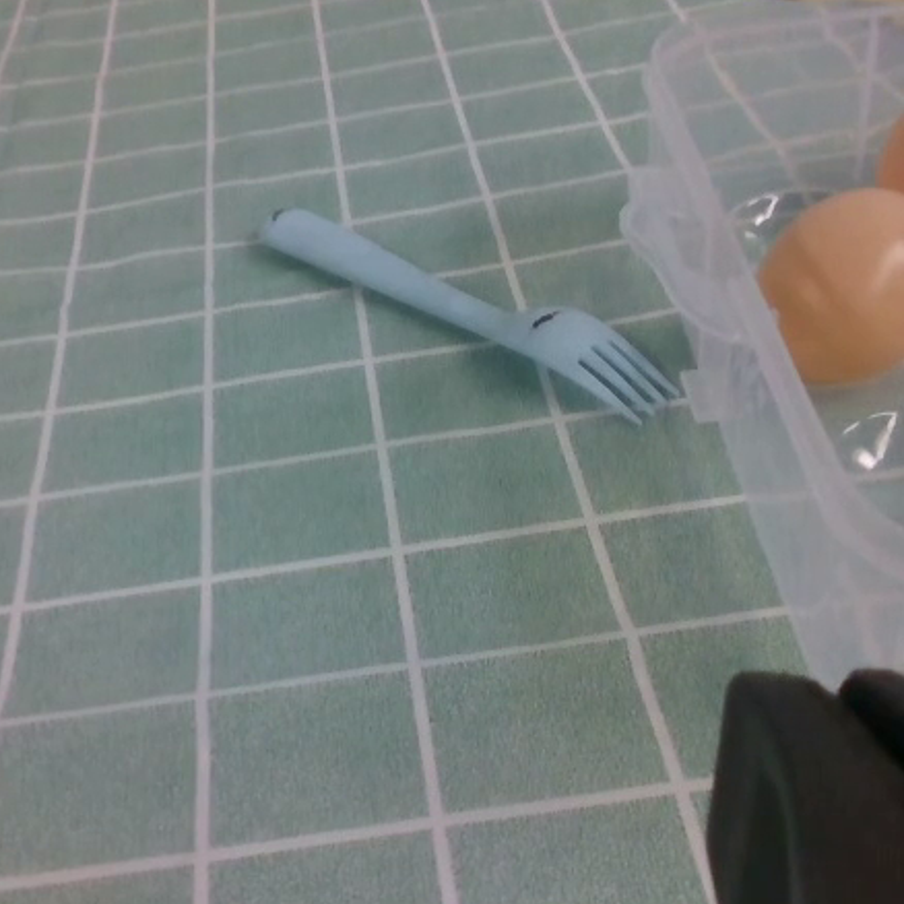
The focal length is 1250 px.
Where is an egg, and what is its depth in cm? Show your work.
Location: (857, 273)
Edges: (825, 201), (899, 365)
Span in the image = sqrt((899 - 825)^2 + (365 - 201)^2) = 180 px
Actual span: about 4.3 cm
Depth = focal length * actual span / span in the image = 1250 * 4.3 / 180 = 29.9 cm
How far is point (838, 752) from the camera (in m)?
0.094
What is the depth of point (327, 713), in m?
0.268
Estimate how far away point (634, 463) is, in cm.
30.8
